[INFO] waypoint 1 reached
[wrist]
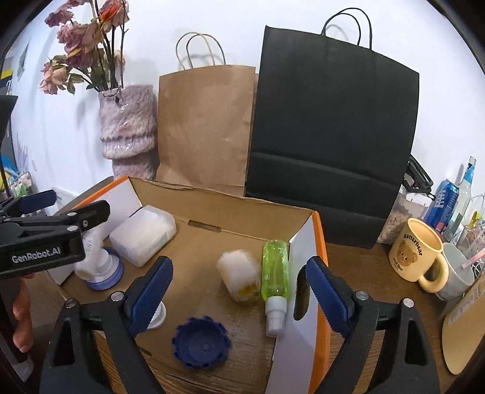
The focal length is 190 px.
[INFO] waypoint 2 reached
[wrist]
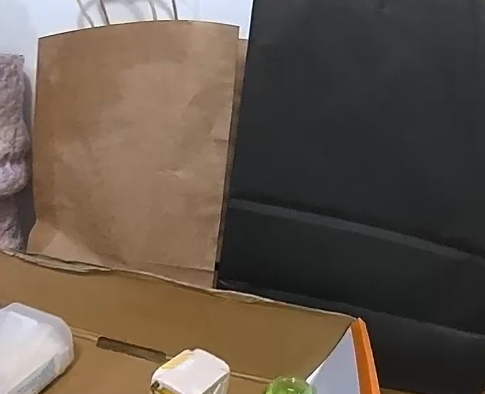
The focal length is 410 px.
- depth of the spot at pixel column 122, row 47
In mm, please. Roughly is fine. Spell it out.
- three hundred thirty-six millimetres
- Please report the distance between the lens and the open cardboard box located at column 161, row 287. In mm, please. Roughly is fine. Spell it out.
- two hundred seventy-nine millimetres
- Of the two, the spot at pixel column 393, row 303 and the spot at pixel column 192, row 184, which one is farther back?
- the spot at pixel column 192, row 184
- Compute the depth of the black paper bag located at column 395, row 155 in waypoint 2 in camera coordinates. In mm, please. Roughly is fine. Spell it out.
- two hundred seventy-four millimetres
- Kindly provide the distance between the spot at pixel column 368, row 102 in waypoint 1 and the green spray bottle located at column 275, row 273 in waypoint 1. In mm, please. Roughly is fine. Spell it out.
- two hundred fifty-six millimetres
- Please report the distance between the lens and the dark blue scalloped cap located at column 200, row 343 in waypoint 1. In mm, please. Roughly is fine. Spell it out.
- one hundred thirty-four millimetres
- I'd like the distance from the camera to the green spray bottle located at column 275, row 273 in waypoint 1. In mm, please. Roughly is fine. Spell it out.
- one hundred ninety-seven millimetres
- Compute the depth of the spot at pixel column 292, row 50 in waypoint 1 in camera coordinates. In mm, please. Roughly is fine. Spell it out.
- one hundred seventy-six millimetres
